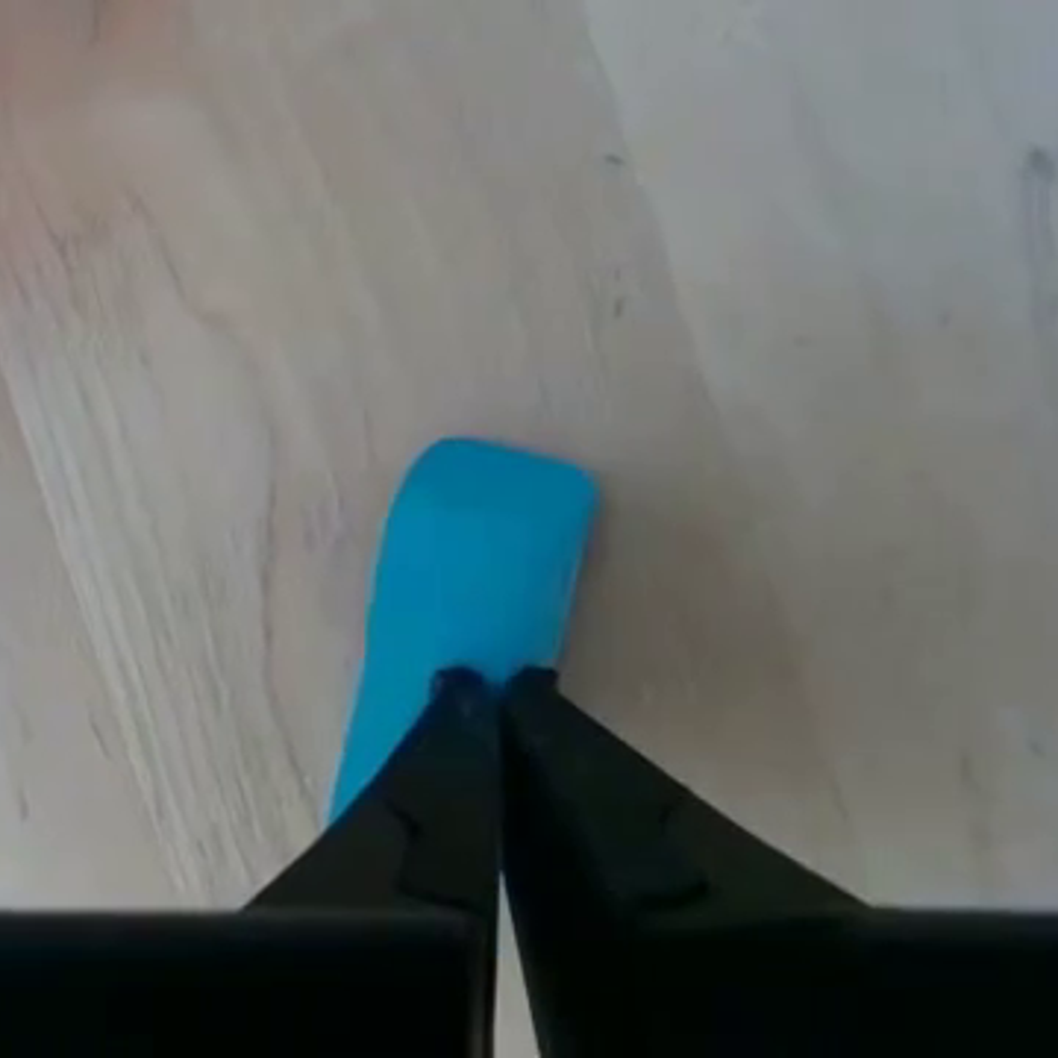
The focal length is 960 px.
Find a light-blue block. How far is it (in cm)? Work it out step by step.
Pixel: (495, 504)
Opposite edges: (367, 617), (549, 664)
Apparent size = sqrt((549 - 367)^2 + (664 - 617)^2) = 188 px
Physical size: about 1.9 cm
Depth = focal length * physical size / apparent size = 960 * 1.9 / 188 = 9.7 cm
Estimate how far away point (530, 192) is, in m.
0.088
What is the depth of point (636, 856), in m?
0.065
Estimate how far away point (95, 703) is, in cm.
12.1
